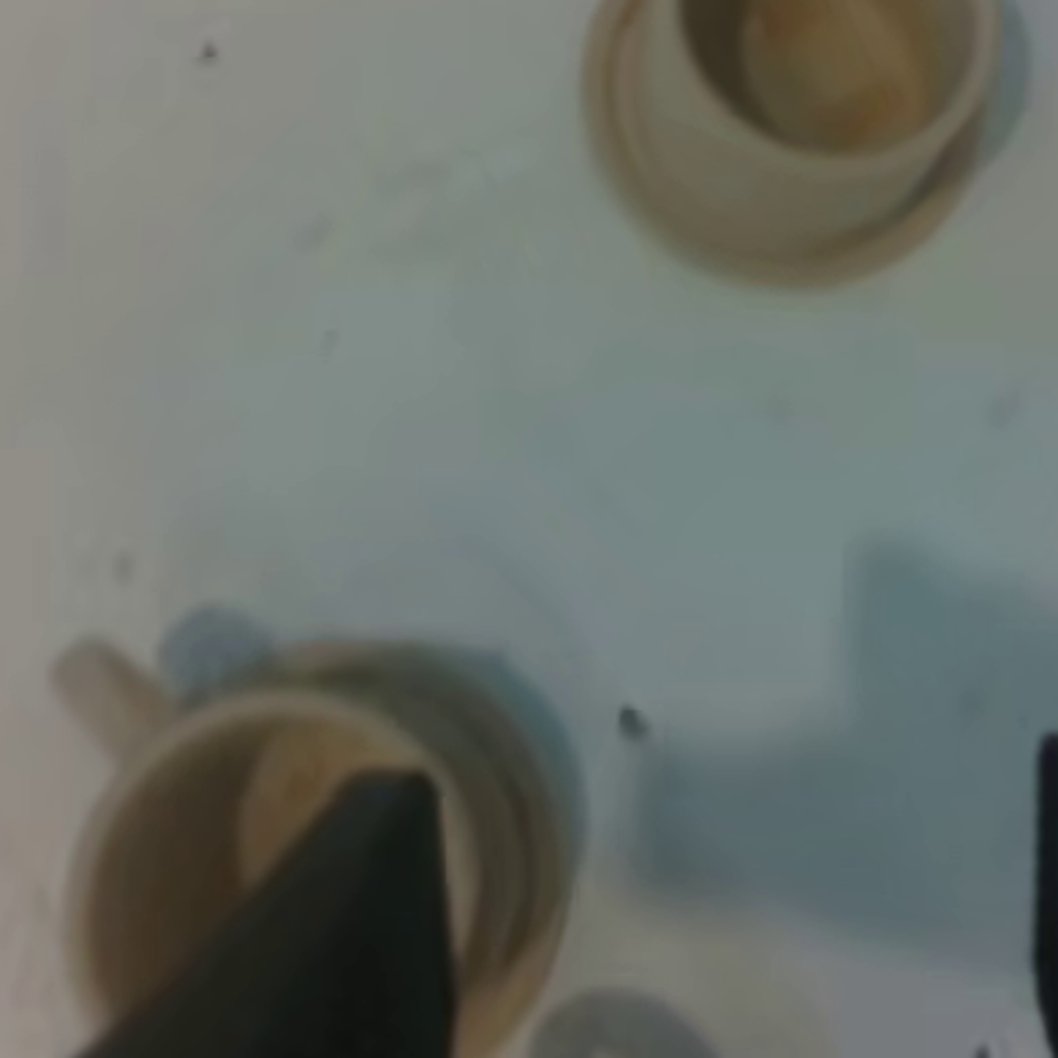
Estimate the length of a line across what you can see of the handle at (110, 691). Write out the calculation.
True size ≈ 1.2 cm
Opposite edges: (82, 721), (135, 667)
Size in pixels = sqrt((135 - 82)^2 + (721 - 667)^2) = 76 px
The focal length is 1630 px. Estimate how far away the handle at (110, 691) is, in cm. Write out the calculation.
Distance = focal length * true size / size in pixels = 1630 * 1.2 / 76 = 25.7 cm
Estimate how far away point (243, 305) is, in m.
0.286
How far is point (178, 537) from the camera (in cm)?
27.6
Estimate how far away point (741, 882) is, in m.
0.271
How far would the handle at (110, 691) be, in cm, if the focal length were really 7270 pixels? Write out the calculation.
Distance = focal length * true size / size in pixels = 7270 * 1.2 / 76 = 114.8 cm
